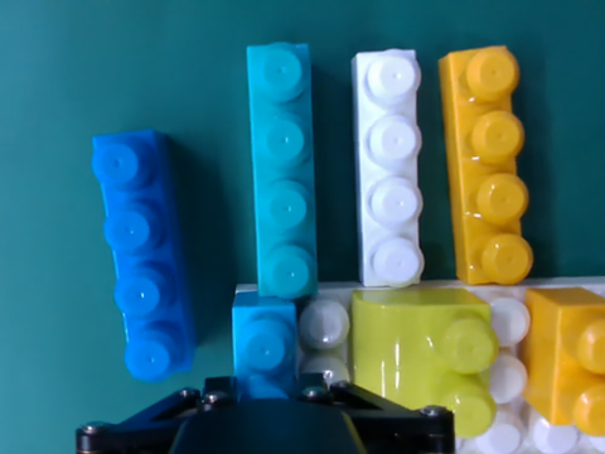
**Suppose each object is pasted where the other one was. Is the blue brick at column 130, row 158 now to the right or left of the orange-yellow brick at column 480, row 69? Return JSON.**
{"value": "right"}

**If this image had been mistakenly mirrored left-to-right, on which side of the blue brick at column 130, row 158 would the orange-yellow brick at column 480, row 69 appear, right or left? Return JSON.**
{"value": "left"}

